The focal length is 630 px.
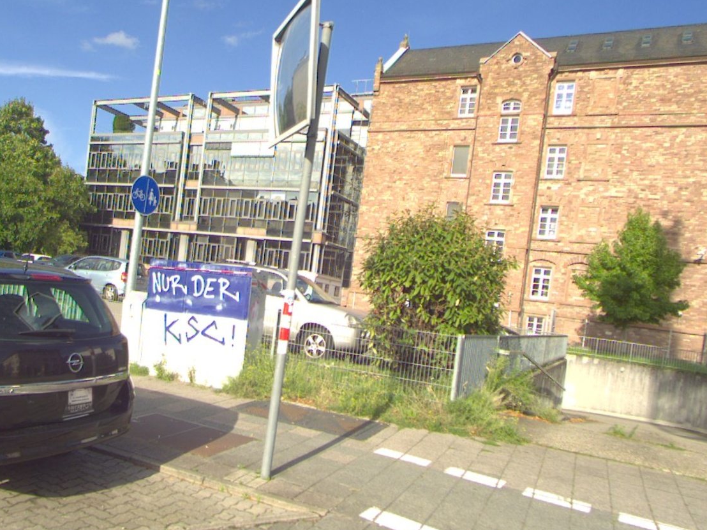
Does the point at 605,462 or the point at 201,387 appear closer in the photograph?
the point at 605,462

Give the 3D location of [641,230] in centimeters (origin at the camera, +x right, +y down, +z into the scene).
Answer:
(1422, -156, 3454)

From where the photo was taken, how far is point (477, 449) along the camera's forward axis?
6.89 m

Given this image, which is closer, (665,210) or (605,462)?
(605,462)

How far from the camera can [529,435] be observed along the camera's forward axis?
7.87 metres

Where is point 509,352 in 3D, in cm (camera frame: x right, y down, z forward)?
(244, 136, 1053)

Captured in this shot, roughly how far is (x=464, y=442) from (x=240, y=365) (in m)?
3.02

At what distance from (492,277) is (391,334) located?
1.77 m

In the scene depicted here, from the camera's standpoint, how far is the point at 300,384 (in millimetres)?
8285

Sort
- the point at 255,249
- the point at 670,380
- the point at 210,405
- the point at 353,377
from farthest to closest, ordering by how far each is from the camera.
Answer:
1. the point at 255,249
2. the point at 670,380
3. the point at 353,377
4. the point at 210,405

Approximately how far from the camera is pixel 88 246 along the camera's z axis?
5237cm

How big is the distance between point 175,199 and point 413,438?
50990mm

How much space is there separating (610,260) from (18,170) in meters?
43.7

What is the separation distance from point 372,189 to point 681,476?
41687 mm

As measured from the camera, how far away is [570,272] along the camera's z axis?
42449mm

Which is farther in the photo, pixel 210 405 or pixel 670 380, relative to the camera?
pixel 670 380

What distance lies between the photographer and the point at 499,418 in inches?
332

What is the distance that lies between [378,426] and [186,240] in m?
49.1

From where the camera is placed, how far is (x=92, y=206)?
177 ft

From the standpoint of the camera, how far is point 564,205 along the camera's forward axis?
4288 cm

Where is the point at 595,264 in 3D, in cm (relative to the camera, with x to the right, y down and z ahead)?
(1204, 5, 3430)

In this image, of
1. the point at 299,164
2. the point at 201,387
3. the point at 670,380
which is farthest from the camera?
the point at 670,380

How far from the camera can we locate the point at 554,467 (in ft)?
21.8
